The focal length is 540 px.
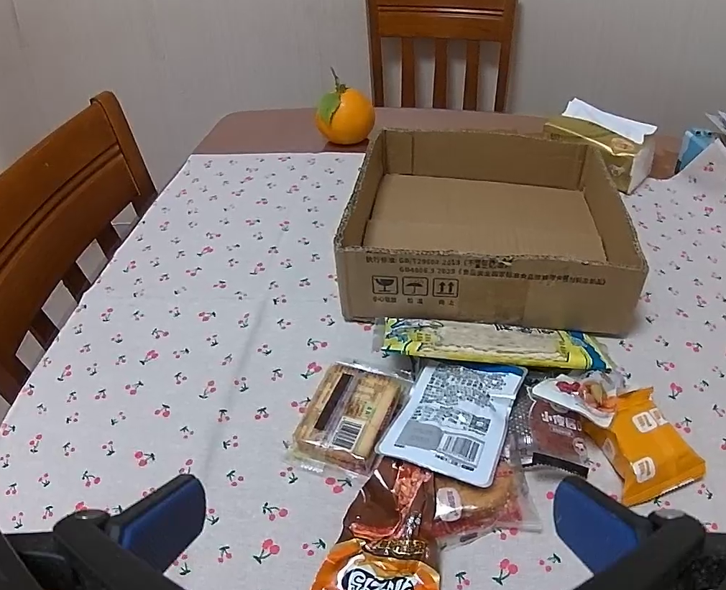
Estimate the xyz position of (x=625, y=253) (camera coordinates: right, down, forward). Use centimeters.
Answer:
(23.5, -4.2, 44.2)

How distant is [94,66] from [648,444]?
181.9cm

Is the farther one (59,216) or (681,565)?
(59,216)

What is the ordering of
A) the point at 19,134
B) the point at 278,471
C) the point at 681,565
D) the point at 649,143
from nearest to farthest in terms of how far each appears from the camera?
the point at 681,565 → the point at 278,471 → the point at 649,143 → the point at 19,134

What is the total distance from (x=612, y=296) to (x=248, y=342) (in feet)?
1.02

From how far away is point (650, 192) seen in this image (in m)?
0.64

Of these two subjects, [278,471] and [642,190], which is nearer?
[278,471]

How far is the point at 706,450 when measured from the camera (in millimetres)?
344

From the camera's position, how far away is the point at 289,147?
29.37 inches

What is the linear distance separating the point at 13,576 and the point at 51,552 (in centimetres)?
1.6

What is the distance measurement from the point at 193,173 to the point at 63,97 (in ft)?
4.29

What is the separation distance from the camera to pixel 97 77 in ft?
5.00

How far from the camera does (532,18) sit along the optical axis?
1.27 m

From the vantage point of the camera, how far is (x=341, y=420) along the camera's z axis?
0.37 metres

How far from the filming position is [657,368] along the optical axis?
1.348 ft

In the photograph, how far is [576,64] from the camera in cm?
133.2

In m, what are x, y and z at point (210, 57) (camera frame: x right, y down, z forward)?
(-0.458, -0.727, 1.463)

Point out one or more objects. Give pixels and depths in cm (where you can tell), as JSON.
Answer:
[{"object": "orange sachet", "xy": [376, 578], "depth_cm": 28.4}, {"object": "grey-and-white pouch", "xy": [456, 420], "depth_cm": 35.0}, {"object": "worktop", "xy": [172, 302], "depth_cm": 50.6}, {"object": "cardboard box", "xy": [490, 231], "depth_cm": 54.4}, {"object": "clear-wrapped biscuit pack", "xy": [346, 420]}, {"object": "long yellow-and-blue packet", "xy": [494, 348], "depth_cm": 39.7}]
